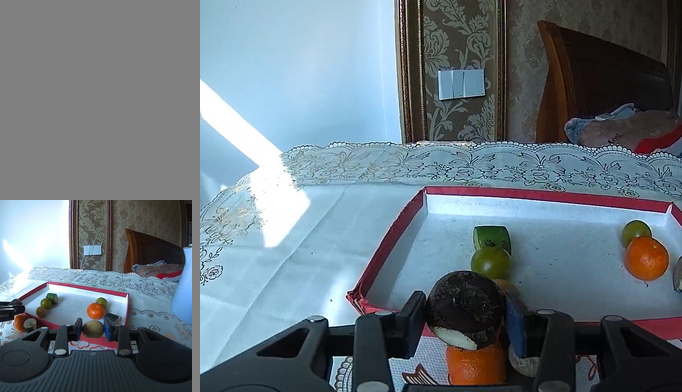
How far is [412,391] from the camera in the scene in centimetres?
5.6

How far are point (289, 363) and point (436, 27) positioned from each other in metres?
0.904

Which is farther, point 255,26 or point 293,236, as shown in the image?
point 255,26

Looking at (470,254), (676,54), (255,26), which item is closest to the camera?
(470,254)

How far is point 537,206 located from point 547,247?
61mm

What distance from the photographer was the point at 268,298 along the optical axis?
24.2 cm

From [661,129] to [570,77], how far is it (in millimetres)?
563

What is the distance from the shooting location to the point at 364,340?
8.1cm

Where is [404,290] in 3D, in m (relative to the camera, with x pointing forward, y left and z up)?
(0.252, 0.032, -0.080)

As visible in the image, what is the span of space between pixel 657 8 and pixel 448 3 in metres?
2.123

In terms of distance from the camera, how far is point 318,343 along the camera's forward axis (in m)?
0.077

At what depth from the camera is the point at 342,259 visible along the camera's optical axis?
29.6 cm

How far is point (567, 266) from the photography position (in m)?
0.266

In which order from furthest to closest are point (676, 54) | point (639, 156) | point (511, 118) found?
point (676, 54) > point (511, 118) > point (639, 156)

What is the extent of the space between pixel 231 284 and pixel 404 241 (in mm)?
194

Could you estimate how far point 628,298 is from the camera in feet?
0.721

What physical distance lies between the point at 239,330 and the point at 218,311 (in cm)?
4.4

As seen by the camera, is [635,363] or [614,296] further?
[614,296]

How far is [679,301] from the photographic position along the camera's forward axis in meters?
0.205

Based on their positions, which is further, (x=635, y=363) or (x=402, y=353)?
(x=402, y=353)

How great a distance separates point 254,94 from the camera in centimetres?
66.1

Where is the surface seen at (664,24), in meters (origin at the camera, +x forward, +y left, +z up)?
(1.782, -1.807, 1.504)

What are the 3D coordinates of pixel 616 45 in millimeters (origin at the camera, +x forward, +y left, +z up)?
(1395, -963, 879)
